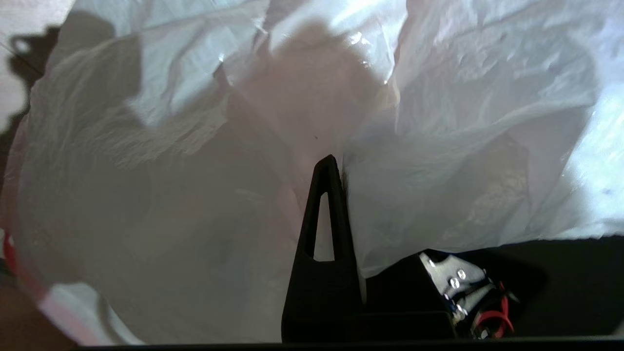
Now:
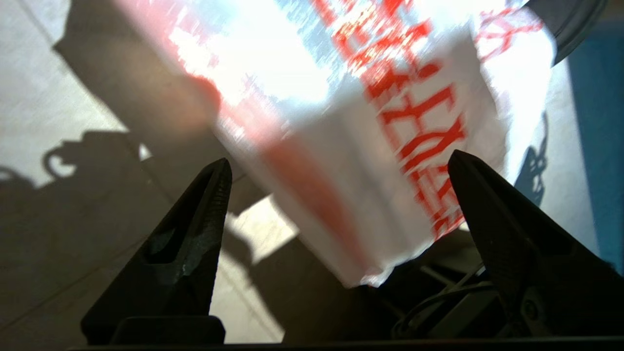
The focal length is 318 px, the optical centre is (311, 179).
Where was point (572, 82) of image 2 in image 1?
out of view
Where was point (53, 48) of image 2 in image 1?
out of view
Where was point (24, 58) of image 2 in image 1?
out of view
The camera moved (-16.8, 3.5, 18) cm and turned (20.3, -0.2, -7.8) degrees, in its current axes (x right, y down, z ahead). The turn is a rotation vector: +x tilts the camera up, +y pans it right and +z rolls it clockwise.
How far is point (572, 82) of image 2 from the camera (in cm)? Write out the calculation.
Match in image 1: out of view, so can't triangulate
Depth ≈ 66.2 cm
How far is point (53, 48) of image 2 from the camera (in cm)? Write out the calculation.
Match in image 1: out of view, so can't triangulate
Depth ≈ 31.5 cm
